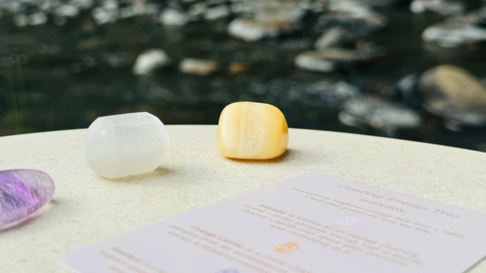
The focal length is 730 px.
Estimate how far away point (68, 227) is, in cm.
18.4
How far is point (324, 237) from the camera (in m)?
0.176
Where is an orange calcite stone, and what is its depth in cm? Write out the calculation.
Pixel: (252, 131)
Edge pixels: (217, 129), (288, 133)
Span in the image = √((288 - 217)² + (133 - 129)²) = 71 px
Real span ≈ 2.2 cm
Depth = focal length · real span / span in the image = 730 · 2.2 / 71 = 22.6 cm
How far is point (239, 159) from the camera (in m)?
0.230
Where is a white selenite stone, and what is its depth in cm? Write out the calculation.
Pixel: (126, 144)
Edge pixels: (85, 152), (169, 136)
Span in the image = √((169 - 85)² + (152 - 136)²) = 86 px
Real span ≈ 2.5 cm
Depth = focal length · real span / span in the image = 730 · 2.5 / 86 = 21.2 cm
